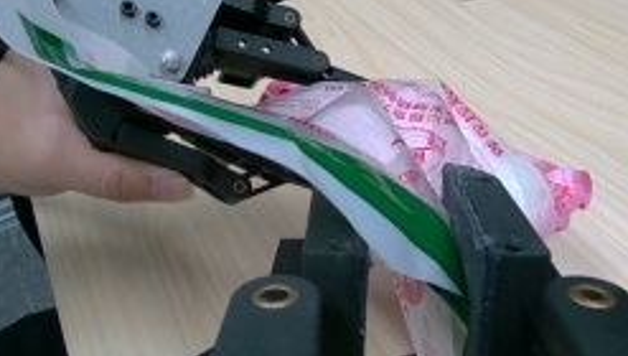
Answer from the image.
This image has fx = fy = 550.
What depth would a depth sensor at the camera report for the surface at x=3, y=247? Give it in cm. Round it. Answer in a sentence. The estimated depth of the surface at x=3, y=247 from the camera is 123 cm.
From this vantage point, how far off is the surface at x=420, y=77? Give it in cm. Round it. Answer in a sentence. Looking through the camera, the surface at x=420, y=77 is about 41 cm away.
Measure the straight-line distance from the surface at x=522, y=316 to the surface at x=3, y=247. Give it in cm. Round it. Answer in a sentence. distance from the surface at x=522, y=316 to the surface at x=3, y=247 is roughly 135 cm
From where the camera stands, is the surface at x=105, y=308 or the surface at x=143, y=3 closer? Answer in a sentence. Checking the surface at x=105, y=308 against the surface at x=143, y=3, the one with less depth is the surface at x=143, y=3.
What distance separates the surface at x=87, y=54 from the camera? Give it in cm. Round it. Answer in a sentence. The camera is separated from the surface at x=87, y=54 by 15 cm.
